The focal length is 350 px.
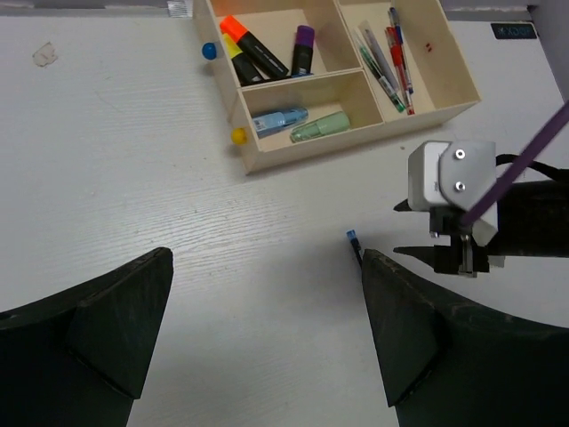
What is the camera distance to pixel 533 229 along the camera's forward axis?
0.24 meters

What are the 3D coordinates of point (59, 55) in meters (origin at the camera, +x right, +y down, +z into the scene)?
(-0.251, -0.185, 0.396)

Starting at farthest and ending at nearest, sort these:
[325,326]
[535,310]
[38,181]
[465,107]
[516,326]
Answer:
[535,310] → [465,107] → [325,326] → [38,181] → [516,326]

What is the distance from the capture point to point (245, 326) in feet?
1.29

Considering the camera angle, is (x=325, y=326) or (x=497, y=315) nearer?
(x=497, y=315)

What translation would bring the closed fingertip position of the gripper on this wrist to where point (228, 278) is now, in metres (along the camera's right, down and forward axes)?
(-0.051, 0.054, 0.249)

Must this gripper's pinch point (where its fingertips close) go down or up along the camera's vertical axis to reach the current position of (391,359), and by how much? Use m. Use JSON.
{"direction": "down", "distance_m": 0.028}

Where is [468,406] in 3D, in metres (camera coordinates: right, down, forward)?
(0.037, 0.037, 0.067)

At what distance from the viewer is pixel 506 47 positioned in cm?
62.8

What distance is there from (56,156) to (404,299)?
0.40 meters

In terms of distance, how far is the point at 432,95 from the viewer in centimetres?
53.9

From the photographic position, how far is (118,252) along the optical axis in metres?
0.37

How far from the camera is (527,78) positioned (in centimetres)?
62.7

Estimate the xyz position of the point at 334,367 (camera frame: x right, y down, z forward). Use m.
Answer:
(0.067, 0.179, 0.412)

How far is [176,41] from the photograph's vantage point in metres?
0.44

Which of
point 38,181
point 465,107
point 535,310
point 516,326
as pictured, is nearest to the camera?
point 516,326

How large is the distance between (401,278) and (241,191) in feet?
1.10

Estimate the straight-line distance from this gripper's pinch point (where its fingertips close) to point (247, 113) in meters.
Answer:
0.25

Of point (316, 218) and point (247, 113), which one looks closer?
point (247, 113)

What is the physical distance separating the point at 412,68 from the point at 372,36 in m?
0.08

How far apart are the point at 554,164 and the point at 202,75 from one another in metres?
0.60

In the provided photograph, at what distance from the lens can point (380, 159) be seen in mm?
494

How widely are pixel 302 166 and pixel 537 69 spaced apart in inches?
20.77

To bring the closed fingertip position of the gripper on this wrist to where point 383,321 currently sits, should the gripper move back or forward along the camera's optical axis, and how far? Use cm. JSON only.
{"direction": "back", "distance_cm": 3.4}

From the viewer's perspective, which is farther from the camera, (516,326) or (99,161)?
(99,161)

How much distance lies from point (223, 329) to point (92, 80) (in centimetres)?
32.3

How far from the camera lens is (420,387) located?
0.280ft
